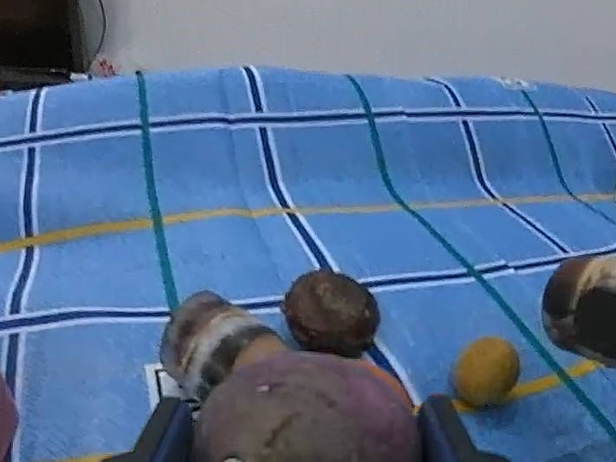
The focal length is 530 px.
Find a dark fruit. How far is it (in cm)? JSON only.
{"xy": [330, 313], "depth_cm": 21.3}
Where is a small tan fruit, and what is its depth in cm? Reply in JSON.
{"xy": [489, 364], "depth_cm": 19.6}
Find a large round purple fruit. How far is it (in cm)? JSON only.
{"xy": [307, 446], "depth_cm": 9.4}
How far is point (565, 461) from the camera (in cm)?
17.5
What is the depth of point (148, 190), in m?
0.31
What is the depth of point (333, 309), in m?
0.21
